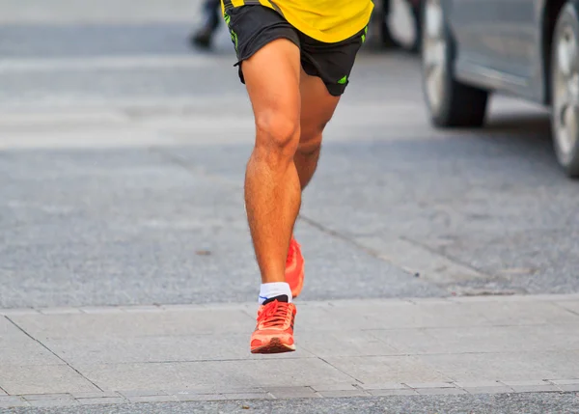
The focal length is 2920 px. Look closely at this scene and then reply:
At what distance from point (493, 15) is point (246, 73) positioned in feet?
31.2

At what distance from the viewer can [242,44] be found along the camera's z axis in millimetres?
9094

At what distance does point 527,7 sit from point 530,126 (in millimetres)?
4678

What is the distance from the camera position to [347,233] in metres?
13.7

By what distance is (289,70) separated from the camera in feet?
29.5

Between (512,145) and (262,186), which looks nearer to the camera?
(262,186)

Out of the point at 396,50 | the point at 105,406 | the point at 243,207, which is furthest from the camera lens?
the point at 396,50

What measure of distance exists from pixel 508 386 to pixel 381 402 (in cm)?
50

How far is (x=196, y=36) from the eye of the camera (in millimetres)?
35906

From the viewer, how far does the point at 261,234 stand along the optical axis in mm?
8883

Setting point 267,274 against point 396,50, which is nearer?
point 267,274

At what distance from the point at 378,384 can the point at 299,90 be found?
4.71 ft

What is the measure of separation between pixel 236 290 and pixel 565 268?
1.57m

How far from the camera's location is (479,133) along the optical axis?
21.2 meters

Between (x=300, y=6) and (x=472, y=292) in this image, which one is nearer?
(x=300, y=6)

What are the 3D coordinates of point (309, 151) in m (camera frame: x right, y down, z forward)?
(0.07, -0.20, 10.46)

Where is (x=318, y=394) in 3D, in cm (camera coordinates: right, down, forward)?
(8, 53, 829)

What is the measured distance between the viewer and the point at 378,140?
20484 millimetres

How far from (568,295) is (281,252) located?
7.40 feet

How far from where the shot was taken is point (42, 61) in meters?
32.4

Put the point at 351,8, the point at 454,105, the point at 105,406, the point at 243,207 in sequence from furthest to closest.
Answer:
the point at 454,105, the point at 243,207, the point at 351,8, the point at 105,406

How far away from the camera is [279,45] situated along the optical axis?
9023 mm

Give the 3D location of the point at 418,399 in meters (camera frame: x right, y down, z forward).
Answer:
(0.36, 0.54, 8.19)
